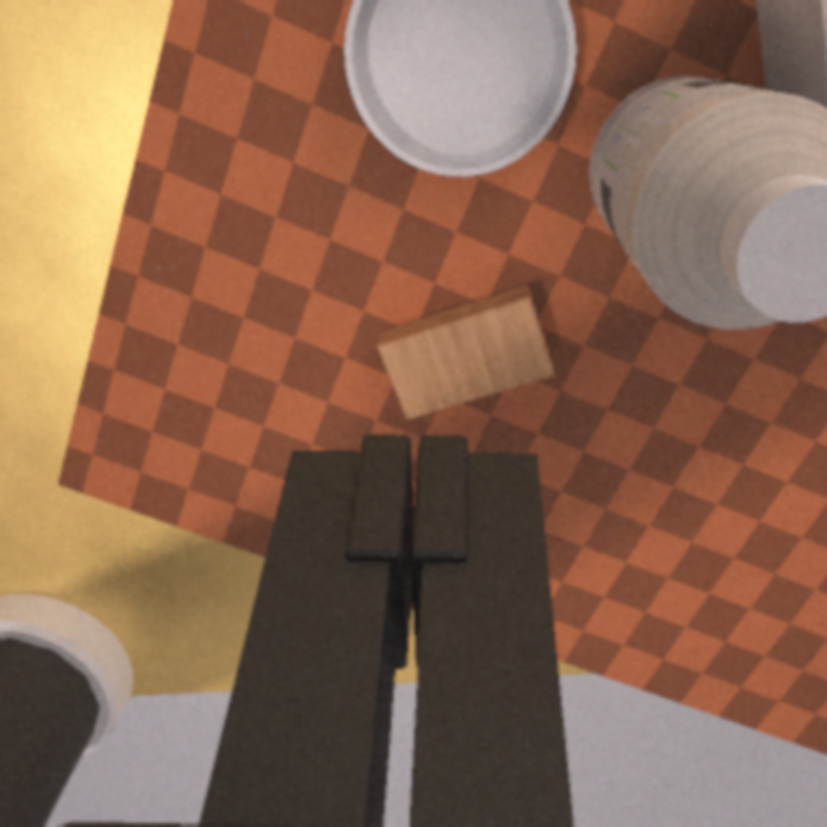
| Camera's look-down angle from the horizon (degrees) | 64° |
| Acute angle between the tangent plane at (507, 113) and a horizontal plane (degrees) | 0° |
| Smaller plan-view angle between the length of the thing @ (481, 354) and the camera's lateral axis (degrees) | 20° |
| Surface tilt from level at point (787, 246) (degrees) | 0° |
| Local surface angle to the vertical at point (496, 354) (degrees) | 90° |
